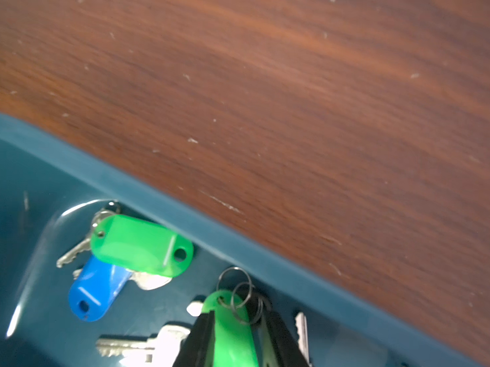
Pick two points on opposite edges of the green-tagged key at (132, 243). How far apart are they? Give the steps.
Real span ≈ 5.1 cm
Edge pixels: (92, 232), (191, 260)
Span in the image = √((191 − 92)² + (260 − 232)²) = 103 px
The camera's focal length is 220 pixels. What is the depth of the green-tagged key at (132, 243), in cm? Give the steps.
Depth = focal length × real span ÷ span in the image = 220 × 5.1 ÷ 103 = 10.9 cm
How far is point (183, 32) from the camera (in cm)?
13.0
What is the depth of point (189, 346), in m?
0.07
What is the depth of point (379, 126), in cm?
11.8
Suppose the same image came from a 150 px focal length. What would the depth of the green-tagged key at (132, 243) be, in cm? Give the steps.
Depth = focal length × real span ÷ span in the image = 150 × 5.1 ÷ 103 = 7.4 cm
